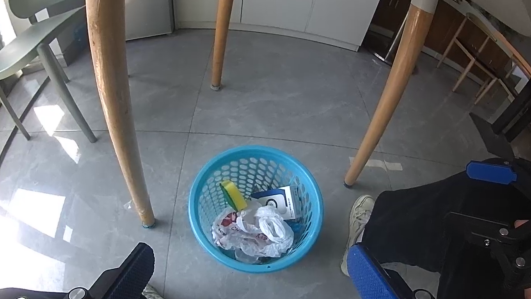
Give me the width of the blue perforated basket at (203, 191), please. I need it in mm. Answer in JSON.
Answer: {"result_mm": 261}
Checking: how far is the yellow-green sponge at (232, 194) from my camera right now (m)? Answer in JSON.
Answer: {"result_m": 0.47}
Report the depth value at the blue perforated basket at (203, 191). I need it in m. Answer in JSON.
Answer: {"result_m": 0.49}
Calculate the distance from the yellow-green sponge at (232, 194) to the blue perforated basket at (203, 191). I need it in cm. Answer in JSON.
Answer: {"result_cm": 6}
